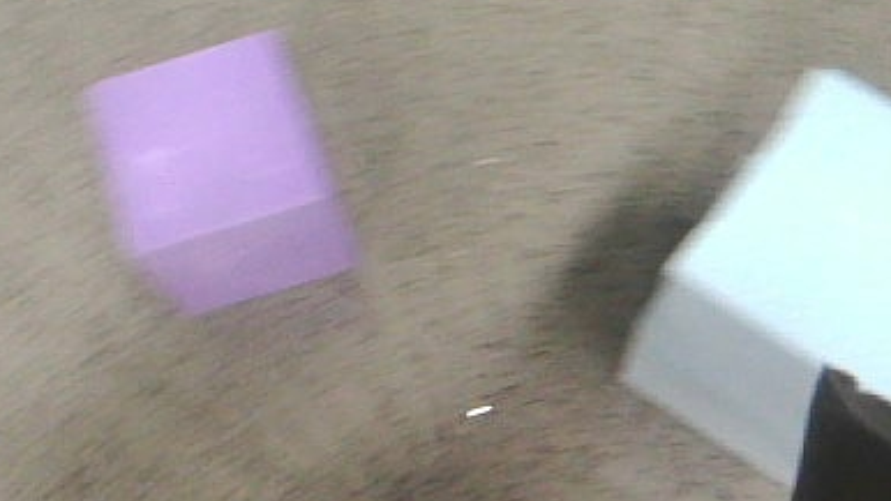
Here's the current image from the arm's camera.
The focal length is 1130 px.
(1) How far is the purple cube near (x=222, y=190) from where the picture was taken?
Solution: 31.9 centimeters
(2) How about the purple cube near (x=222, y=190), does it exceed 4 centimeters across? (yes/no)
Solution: yes
